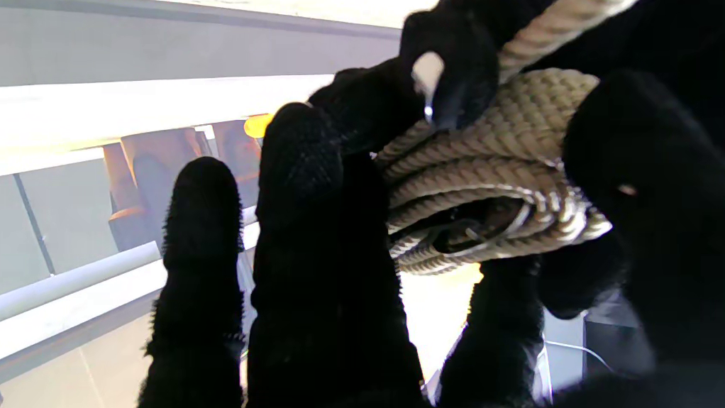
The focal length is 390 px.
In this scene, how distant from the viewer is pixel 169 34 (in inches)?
16.19

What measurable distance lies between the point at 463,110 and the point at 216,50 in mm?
449

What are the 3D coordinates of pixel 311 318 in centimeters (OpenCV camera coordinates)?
(-1.1, 2.4, 8.2)

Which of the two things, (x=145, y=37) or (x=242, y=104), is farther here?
(x=242, y=104)

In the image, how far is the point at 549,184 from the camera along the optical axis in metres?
0.09

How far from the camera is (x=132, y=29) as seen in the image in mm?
381

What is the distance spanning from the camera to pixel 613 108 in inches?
2.73

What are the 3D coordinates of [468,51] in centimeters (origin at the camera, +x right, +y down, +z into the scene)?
(2.2, -3.2, 8.0)

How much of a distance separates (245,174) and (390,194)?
0.37 metres

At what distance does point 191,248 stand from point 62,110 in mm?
325

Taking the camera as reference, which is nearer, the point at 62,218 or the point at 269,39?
the point at 62,218

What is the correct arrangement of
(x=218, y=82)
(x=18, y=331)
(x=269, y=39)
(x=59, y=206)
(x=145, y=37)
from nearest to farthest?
(x=18, y=331), (x=59, y=206), (x=145, y=37), (x=218, y=82), (x=269, y=39)

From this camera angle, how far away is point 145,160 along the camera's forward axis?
1.227 ft

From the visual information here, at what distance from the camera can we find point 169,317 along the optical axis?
0.319ft

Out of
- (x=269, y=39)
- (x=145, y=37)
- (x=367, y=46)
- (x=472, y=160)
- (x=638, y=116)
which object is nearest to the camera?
(x=638, y=116)

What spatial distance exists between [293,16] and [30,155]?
380 mm

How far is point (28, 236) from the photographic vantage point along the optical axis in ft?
0.98

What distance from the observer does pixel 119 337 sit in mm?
340

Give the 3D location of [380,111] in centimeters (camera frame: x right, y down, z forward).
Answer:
(0.5, -2.7, 11.1)

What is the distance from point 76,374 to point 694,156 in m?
0.41

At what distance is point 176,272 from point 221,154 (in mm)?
362

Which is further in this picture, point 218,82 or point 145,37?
point 218,82

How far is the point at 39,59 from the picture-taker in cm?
31.9
